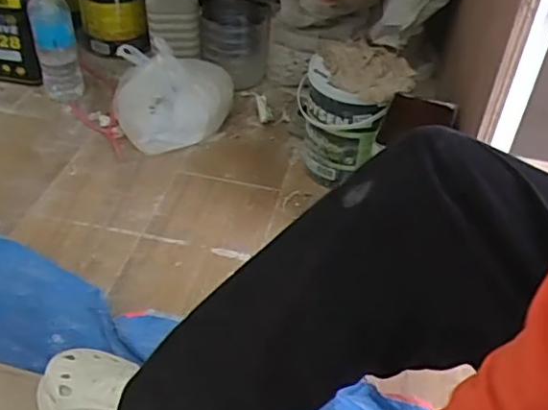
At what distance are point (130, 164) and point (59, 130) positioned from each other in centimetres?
20.1

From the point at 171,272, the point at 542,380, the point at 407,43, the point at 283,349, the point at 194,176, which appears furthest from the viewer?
the point at 407,43

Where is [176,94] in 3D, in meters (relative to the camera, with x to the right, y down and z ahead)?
(-0.201, -0.228, 1.224)

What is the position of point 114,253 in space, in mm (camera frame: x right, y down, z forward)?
(-257, 79, 978)

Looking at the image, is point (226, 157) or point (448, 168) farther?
point (226, 157)

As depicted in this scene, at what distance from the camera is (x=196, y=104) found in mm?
1254

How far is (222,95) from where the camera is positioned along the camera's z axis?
1205 mm

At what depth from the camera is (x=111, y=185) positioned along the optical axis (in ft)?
3.634

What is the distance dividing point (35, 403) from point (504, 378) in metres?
0.621

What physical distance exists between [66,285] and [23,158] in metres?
0.388

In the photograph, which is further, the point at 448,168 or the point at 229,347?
the point at 229,347

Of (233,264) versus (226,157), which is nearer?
(233,264)

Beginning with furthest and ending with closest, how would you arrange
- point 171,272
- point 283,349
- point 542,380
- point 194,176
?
point 194,176
point 171,272
point 283,349
point 542,380

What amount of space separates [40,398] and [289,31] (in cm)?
89.9

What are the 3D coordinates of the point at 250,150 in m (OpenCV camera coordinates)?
(-0.046, -0.112, 1.204)

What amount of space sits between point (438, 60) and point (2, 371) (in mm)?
1072

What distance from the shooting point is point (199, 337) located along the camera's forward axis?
1.983 ft

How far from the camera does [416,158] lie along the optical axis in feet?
1.510

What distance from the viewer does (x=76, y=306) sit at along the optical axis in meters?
0.900

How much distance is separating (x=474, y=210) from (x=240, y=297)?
0.236m

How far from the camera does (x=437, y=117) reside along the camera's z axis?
0.932 metres

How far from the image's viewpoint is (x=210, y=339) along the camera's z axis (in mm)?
591

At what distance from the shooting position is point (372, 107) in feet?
3.225
